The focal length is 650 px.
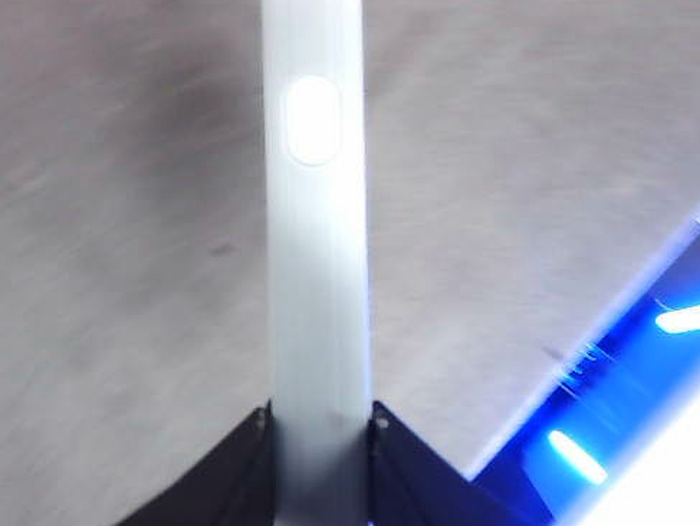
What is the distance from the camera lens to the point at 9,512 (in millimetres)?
290

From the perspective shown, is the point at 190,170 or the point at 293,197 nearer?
the point at 293,197

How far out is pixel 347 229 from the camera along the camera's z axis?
11.6 centimetres

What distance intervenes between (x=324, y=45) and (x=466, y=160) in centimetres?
19.0

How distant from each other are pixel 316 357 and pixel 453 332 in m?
0.184

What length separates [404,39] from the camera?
30.5cm

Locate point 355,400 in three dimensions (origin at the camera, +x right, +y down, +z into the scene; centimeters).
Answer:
(0.1, 2.4, 11.5)

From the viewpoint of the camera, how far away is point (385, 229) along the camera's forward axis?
0.297 m

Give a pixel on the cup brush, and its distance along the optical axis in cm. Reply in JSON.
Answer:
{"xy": [314, 234], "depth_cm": 11.5}

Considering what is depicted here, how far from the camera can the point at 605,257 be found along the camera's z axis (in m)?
0.291

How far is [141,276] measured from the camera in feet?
0.982

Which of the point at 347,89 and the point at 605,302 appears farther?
the point at 605,302

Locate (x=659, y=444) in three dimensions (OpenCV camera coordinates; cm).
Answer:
(13.5, 8.0, 29.0)

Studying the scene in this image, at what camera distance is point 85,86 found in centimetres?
31.0

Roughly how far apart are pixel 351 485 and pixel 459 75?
0.757 feet

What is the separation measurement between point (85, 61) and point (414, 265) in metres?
0.184

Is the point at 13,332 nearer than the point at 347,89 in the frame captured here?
No

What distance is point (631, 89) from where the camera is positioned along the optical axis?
299mm
